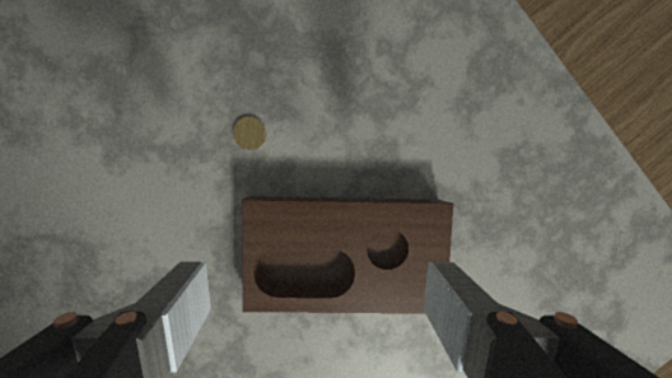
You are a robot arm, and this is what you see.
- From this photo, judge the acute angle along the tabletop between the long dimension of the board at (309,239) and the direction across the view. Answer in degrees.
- 1°
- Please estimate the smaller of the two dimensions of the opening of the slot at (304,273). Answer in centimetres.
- 2.9 centimetres
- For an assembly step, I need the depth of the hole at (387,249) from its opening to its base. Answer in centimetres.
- 0.8 centimetres
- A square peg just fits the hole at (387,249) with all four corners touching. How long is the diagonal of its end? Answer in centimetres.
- 2.4 centimetres
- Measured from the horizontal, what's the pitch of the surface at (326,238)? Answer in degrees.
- 0°
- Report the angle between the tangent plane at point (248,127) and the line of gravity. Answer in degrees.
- 90°
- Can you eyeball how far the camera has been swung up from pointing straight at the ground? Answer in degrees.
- 6°
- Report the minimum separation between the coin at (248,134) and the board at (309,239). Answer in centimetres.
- 2.8 centimetres
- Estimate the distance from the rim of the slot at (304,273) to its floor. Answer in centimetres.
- 1.4 centimetres
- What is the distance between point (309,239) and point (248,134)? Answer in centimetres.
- 7.2 centimetres
